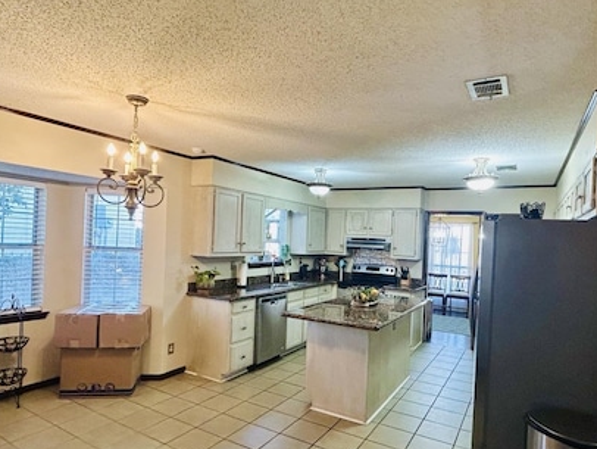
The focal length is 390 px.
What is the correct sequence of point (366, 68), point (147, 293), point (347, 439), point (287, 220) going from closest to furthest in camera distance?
1. point (366, 68)
2. point (347, 439)
3. point (147, 293)
4. point (287, 220)

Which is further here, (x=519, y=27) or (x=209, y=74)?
(x=209, y=74)

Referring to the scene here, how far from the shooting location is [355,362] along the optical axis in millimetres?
3428

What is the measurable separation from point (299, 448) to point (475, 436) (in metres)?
1.31

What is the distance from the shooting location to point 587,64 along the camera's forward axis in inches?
76.1

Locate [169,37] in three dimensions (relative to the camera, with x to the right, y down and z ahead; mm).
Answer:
(-603, -875, 1897)

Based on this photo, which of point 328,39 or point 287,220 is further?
point 287,220

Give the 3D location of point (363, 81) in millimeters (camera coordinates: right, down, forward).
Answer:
(388, -828, 2301)

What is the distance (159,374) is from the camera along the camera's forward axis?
429cm

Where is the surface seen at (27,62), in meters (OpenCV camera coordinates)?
(-1.50, -0.89, 2.25)

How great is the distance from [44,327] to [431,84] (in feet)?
14.1

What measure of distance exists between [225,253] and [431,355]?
3231 millimetres

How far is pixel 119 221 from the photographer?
14.5 ft

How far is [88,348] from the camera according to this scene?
3.80 m

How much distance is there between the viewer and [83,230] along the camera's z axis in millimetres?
4318

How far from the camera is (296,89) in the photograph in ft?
8.09

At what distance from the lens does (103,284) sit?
172 inches

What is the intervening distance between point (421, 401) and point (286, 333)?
2037mm

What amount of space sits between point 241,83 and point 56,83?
1186 millimetres

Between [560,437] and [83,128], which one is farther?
[83,128]

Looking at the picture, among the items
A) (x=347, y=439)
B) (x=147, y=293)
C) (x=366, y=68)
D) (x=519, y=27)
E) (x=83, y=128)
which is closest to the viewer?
(x=519, y=27)

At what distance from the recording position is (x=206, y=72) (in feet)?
7.46

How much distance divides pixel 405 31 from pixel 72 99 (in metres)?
2.33
